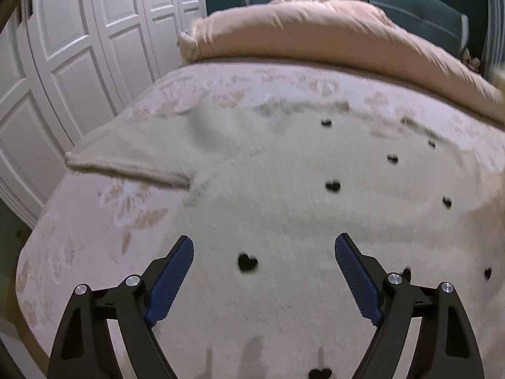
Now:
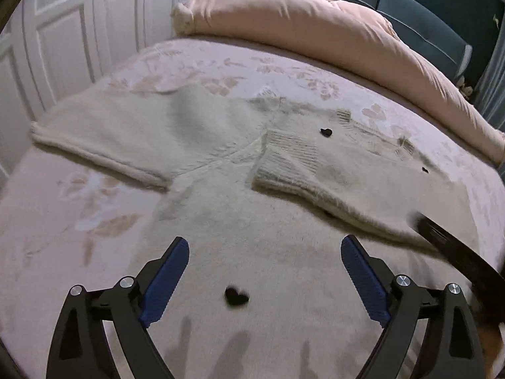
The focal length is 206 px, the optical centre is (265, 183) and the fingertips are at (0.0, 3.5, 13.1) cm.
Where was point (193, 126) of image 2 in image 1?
[208, 135]
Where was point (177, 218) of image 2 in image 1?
[198, 207]
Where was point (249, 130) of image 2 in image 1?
[256, 131]
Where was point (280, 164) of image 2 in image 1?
[283, 155]
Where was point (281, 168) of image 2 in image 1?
[285, 158]
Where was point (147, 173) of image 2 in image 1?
[173, 176]
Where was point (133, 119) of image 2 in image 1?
[157, 137]
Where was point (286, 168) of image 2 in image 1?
[289, 158]
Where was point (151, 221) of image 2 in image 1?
[178, 212]
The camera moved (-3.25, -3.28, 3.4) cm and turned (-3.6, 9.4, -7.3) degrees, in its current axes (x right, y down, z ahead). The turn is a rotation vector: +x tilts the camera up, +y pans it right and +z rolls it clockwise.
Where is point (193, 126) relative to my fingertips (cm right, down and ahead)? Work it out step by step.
Match in image 1: (208, 135)
Lens distortion: too large to triangulate
Depth by eye ≈ 25.9 cm
Right of the camera ≈ -9.8 cm
Down from the camera ≈ -7.8 cm
Offset = (right, down, depth) − fingertips = (-9.8, -7.8, 25.9) − (0.0, 3.5, 13.1) = (-9.8, -11.3, 12.8) cm
Is that point where the fingertips would close? no
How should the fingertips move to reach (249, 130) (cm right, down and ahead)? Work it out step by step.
Match in image 1: (256, 131)
Lens distortion: small
Without the rotation = (256, 131) rotated by (3.6, -9.4, 7.3) degrees = (229, 113)
Shift in x = 229 − 249 = -20 px
Pixels from centre = 229 − 265 = -36 px
Depth = (focal length × move right − pixels from centre × move ahead) / shift = (206 × (-3.25) − (-36) × 3.4) / (-20) = (-669.5 − (-122.4)) / (-20) = -547.1 / (-20) = 27.4 cm
Right of the camera ≈ -2.1 cm
Down from the camera ≈ -7.3 cm
Offset = (right, down, depth) − fingertips = (-2.1, -7.3, 27.4) − (0.0, 3.5, 13.1) = (-2.1, -10.8, 14.3) cm
Is that point where the fingertips would close? no
